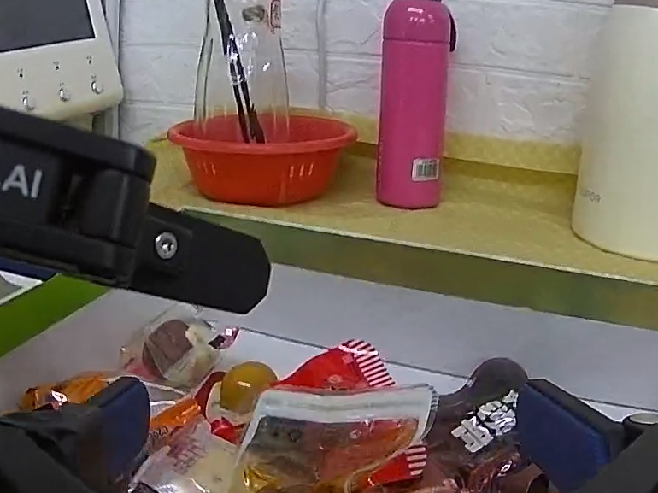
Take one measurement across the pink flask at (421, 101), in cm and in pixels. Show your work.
Real span: about 6.1 cm
Opposite edges: (381, 100), (446, 103)
Span in the image = sqrt((446 - 381)^2 + (103 - 100)^2) = 65 px
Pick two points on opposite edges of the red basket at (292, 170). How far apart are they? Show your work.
Real span: about 13.9 cm
Opposite edges: (188, 166), (338, 156)
Span in the image = sqrt((338 - 188)^2 + (166 - 156)^2) = 150 px
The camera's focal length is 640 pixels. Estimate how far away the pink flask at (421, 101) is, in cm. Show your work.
Depth = focal length * real span / span in the image = 640 * 6.1 / 65 = 60.1 cm
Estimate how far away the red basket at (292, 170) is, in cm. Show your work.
Depth = focal length * real span / span in the image = 640 * 13.9 / 150 = 59.3 cm
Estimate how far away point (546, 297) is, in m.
0.28
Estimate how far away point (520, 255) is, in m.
0.49
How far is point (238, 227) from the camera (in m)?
0.33
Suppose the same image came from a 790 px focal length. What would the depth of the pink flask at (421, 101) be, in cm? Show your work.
Depth = focal length * real span / span in the image = 790 * 6.1 / 65 = 74.1 cm
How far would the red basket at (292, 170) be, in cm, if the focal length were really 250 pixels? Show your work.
Depth = focal length * real span / span in the image = 250 * 13.9 / 150 = 23.2 cm
